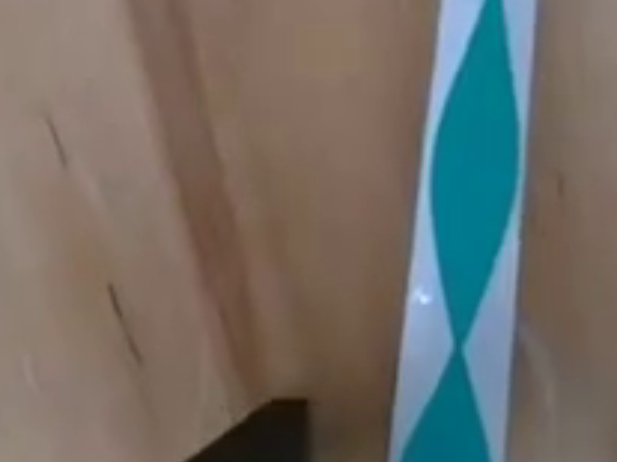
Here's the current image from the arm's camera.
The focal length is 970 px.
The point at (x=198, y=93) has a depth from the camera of 0.098 m.
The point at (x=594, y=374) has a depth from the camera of 0.100 m.
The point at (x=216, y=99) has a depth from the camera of 0.098 m.
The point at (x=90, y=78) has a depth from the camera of 0.099 m.
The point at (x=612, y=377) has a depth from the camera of 0.100 m.
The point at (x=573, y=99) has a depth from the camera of 0.094 m.
